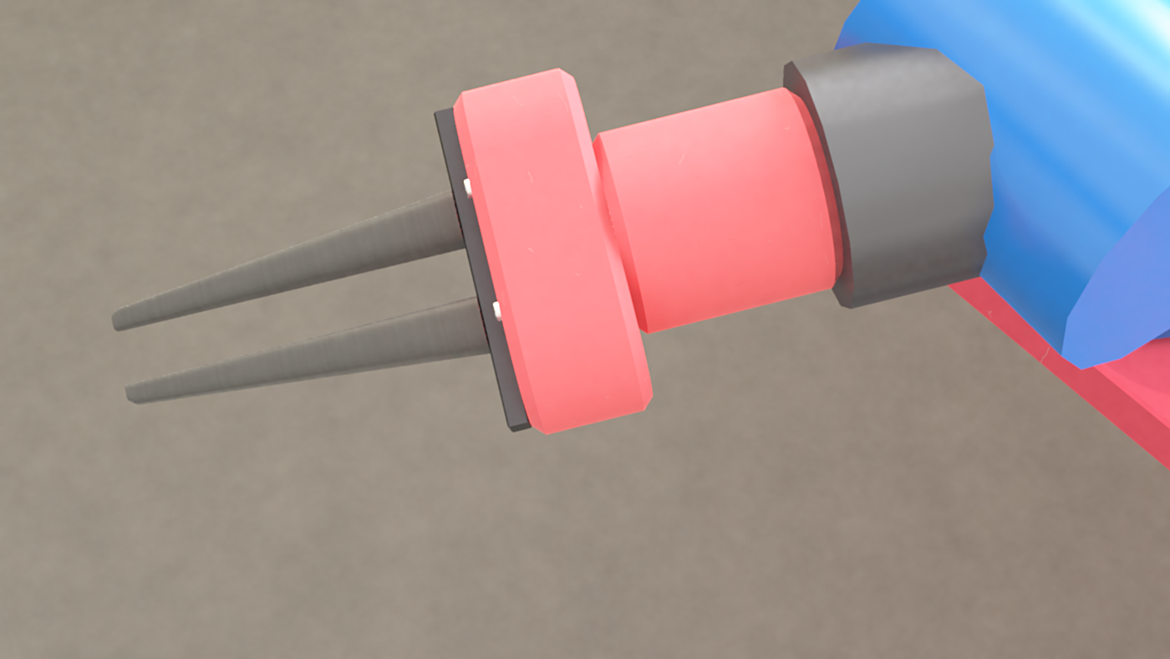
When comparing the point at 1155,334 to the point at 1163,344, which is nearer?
the point at 1155,334

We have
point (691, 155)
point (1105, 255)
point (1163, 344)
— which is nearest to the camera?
point (1105, 255)

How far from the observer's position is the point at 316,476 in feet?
5.62

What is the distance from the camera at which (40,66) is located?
2051 mm

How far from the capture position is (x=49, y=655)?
5.226 feet

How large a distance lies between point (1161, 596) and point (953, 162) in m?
1.34

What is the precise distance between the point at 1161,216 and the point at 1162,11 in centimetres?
5.5

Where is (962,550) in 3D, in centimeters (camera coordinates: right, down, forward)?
(37.4, 21.9, 166.8)

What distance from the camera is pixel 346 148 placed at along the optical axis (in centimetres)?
197.6

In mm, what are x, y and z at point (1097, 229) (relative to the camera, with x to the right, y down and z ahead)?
(124, -24, 407)

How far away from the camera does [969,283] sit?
842 millimetres

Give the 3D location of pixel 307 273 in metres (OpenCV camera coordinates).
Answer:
(-0.075, -0.015, 0.456)

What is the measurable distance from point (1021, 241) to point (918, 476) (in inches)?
52.17

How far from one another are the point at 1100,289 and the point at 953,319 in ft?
4.74

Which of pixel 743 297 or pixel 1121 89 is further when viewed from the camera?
pixel 743 297

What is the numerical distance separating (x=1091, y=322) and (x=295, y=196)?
1576 mm

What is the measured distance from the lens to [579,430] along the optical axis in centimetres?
174.8

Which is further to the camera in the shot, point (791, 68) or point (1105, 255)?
point (791, 68)

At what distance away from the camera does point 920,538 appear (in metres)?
1.68

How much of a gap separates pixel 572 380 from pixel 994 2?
0.476 ft

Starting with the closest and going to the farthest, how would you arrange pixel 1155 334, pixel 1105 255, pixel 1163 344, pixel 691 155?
pixel 1105 255, pixel 691 155, pixel 1155 334, pixel 1163 344

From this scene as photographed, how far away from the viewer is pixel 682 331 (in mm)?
1824

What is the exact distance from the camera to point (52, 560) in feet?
5.42
